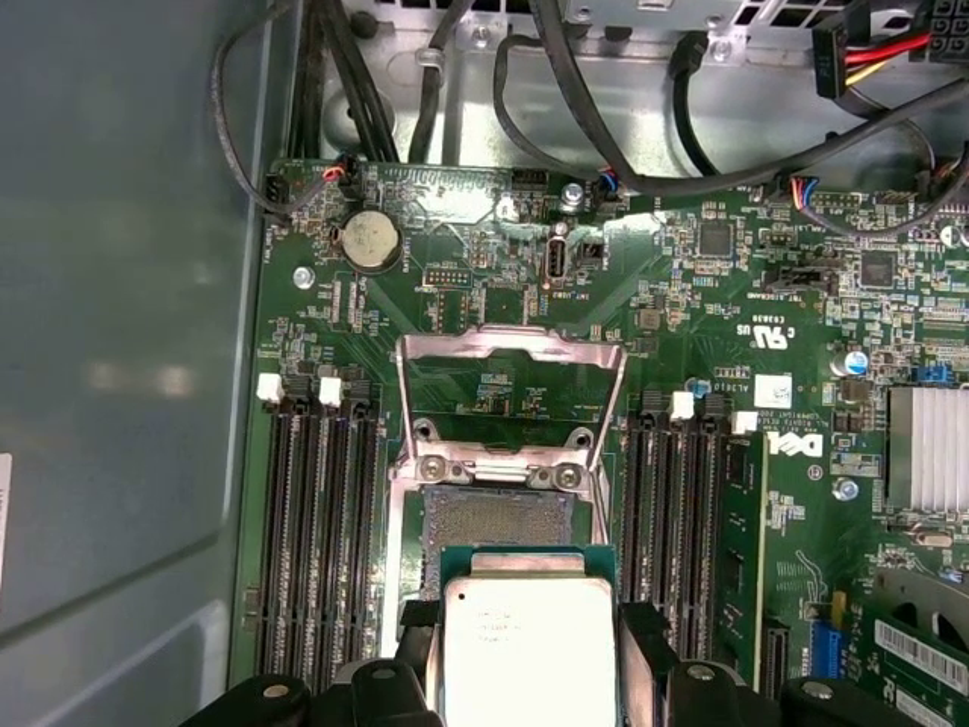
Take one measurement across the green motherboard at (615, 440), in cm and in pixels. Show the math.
Actual size ≈ 22.6 cm
Edges: (248, 419), (888, 456)
Size in the image = √((888 - 248)² + (456 - 419)²) = 641 px
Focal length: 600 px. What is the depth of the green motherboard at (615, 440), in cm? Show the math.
Depth = focal length × actual size / size in the image = 600 × 22.6 / 641 = 21.2 cm
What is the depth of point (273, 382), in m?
0.196
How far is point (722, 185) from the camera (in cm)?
20.8
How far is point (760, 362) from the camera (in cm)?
21.1
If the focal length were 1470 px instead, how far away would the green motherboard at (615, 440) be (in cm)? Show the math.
Depth = focal length × actual size / size in the image = 1470 × 22.6 / 641 = 51.8 cm
